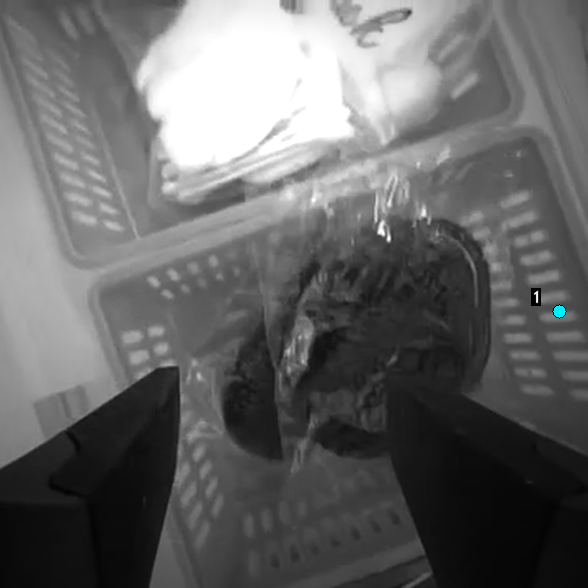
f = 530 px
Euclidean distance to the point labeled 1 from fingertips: 0.120 metres
